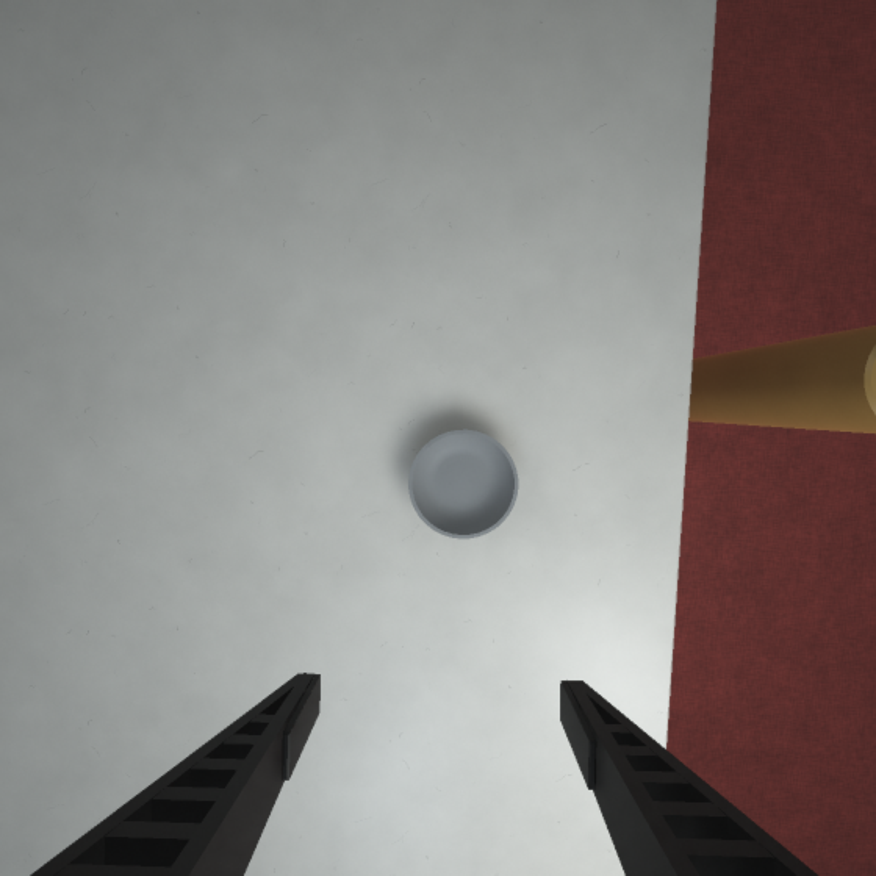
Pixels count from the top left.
Question: Which would be closer to the fingertips, the point at 416,147 or the point at 567,581?
Answer: The point at 567,581

Question: Which way should I jog the tool to line it up with the bowl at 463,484, left or right?
Answer: Right

Question: Please find the distance between the point at 673,118 and the gripper's fingertips. No need to be exact.
Answer: 0.44 m

